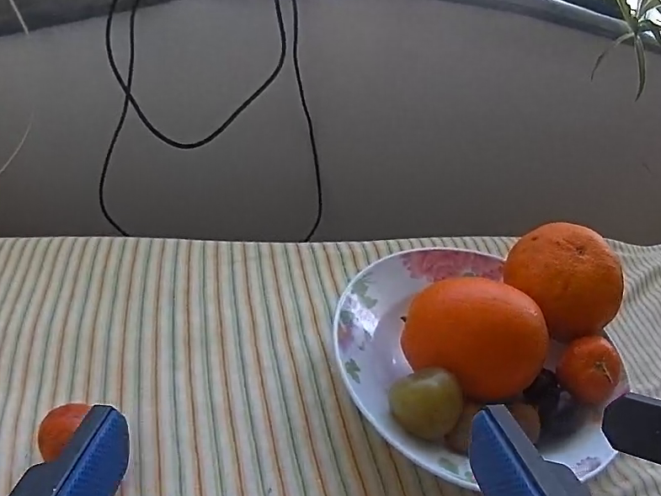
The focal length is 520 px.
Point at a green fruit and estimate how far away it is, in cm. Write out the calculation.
Position in the image: (428, 398)
Edge pixels: (397, 421), (461, 389)
Size in the image = √((461 - 397)² + (421 - 389)²) = 72 px
True size ≈ 3.1 cm
Depth = focal length × true size / size in the image = 520 × 3.1 / 72 = 22.4 cm
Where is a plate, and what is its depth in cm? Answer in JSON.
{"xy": [372, 307], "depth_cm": 28.4}
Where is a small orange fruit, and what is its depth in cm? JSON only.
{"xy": [470, 326], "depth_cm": 22.8}
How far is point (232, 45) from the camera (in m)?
0.437
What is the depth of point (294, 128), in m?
0.503
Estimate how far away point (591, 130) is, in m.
0.553
